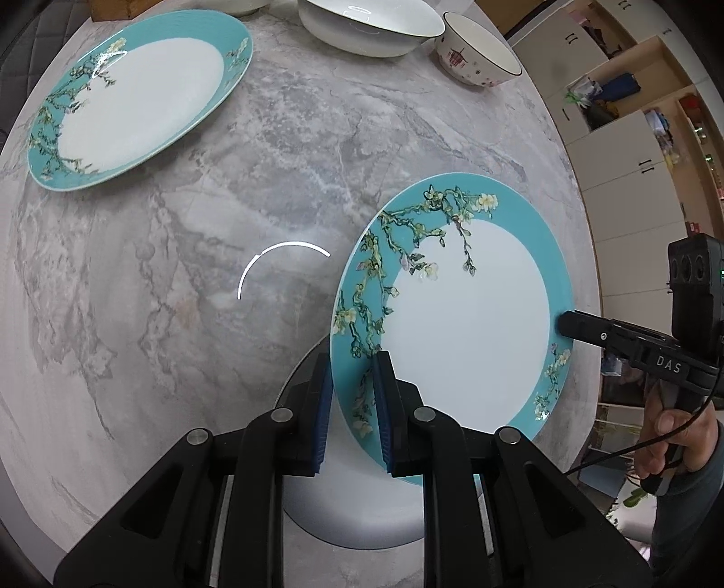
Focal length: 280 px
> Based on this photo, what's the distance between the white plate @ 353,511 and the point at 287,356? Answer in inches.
~4.5 inches
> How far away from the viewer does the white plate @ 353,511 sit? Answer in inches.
~5.5 inches
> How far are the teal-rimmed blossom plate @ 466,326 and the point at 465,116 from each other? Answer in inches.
~8.1 inches
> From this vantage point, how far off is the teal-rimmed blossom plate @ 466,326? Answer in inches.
~5.6 inches
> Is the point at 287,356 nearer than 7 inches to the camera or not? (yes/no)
Yes
